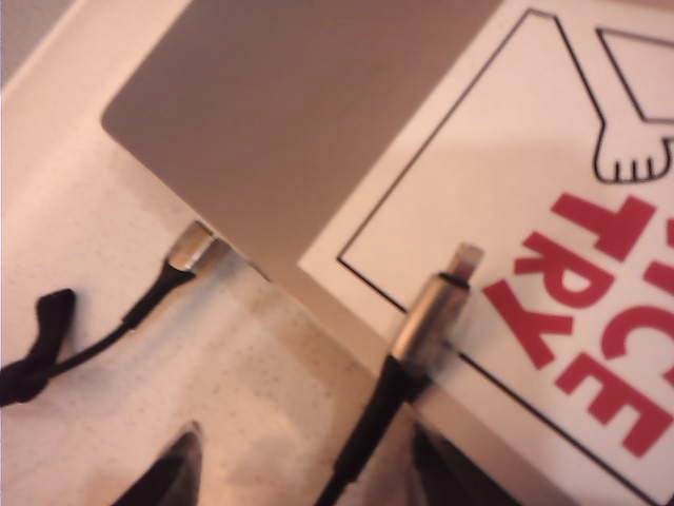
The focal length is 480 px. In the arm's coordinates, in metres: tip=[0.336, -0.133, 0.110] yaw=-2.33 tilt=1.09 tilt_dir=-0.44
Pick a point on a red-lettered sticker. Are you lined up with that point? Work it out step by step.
Red-lettered sticker: pixel (588, 303)
Going straight down, the gripper lands at: (362, 459)
Offset right in the image ≈ 0.056 m
Offset up in the image ≈ 0.023 m
Image right, in the arm's axes = (cos(yaw), sin(yaw)) = (cos(-2.33), sin(-2.33)) = (-0.688, -0.725)
Image up, in the arm's axes = (-sin(yaw), cos(yaw)) = (0.725, -0.688)
Move = offset right × image right + offset up × image up = 0.056 × (-0.688, -0.725) + 0.023 × (0.725, -0.688) = (-0.022, -0.056) m
New position = tip + move = (0.336, -0.133) + (-0.022, -0.056) = (0.314, -0.189) m
Length of the move = √((-0.022)² + (-0.056)²) = 0.060 m
Lined up (within 0.02 m)? 0.060 ≥ 0.02, so no
